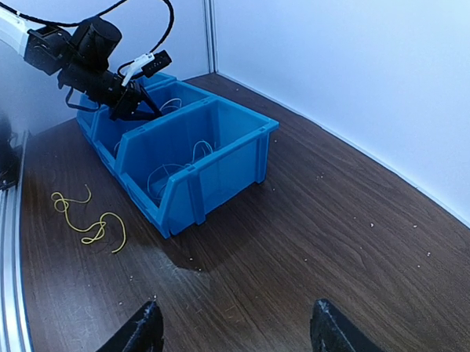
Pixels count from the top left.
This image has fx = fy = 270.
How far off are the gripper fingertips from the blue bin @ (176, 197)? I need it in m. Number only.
0.269

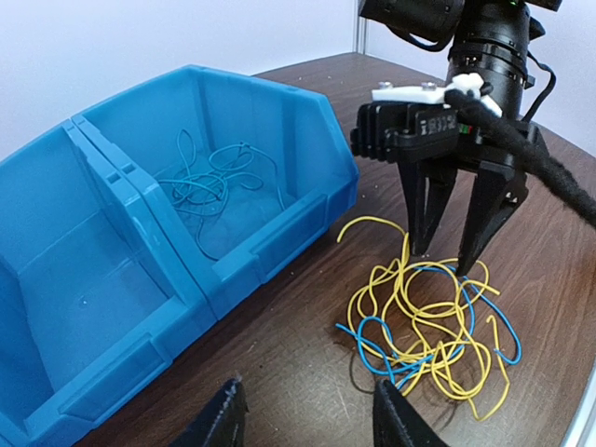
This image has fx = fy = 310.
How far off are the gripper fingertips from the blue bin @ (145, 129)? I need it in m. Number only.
0.323

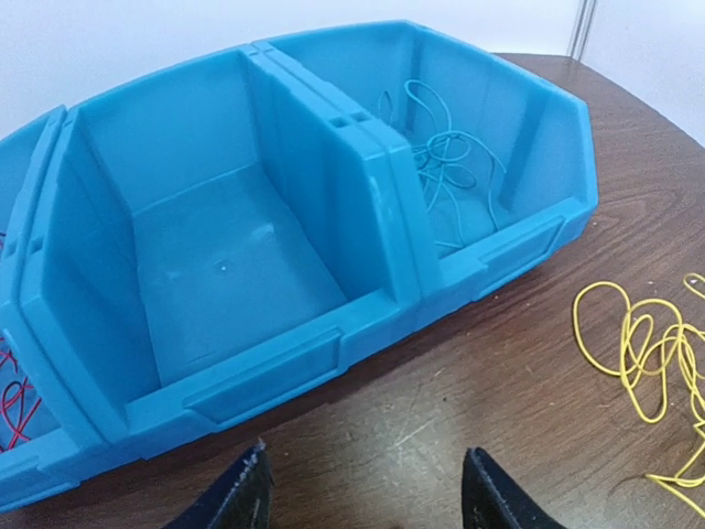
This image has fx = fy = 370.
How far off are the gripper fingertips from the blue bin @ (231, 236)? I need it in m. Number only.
0.212

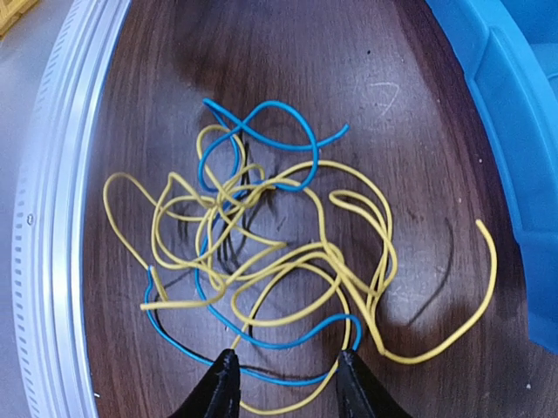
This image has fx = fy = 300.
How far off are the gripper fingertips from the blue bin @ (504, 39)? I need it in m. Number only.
0.135

